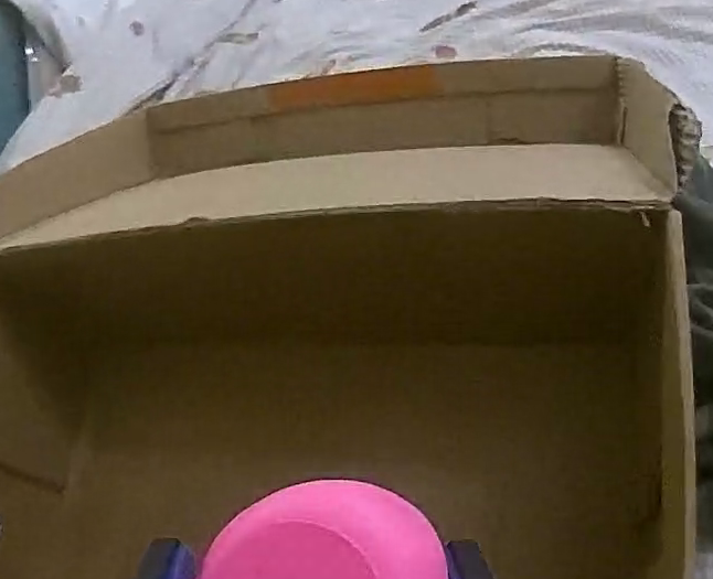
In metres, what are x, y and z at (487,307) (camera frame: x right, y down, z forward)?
(0.051, 0.006, 0.260)

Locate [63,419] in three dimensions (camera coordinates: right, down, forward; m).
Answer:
(-0.150, 0.064, 0.321)

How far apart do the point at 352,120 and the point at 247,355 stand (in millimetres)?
154

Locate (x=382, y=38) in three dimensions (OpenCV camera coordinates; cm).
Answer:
(3.3, -29.9, 76.6)

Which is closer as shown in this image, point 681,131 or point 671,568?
point 671,568

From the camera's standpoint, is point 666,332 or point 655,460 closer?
point 666,332

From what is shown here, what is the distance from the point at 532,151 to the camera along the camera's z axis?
0.981 feet

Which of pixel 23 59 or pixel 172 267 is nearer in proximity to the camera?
pixel 172 267

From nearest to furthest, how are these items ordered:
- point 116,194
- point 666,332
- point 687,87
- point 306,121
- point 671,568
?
point 671,568 < point 666,332 < point 116,194 < point 306,121 < point 687,87

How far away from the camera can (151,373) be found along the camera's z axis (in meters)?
0.333

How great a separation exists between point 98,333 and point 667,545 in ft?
0.907

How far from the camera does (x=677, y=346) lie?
0.570ft

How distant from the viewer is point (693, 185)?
0.960 ft

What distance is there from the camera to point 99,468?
1.040 ft

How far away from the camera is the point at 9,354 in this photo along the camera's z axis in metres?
0.288

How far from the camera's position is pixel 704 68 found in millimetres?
549

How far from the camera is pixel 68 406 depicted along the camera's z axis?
0.326 meters

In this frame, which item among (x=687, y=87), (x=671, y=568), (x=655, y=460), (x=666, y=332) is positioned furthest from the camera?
(x=687, y=87)

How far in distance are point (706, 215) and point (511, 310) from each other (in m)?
0.107

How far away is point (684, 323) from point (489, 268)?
0.256 ft

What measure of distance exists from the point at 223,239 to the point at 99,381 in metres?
0.151

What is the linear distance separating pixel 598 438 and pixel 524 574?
0.062 meters

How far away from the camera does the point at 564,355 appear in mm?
279
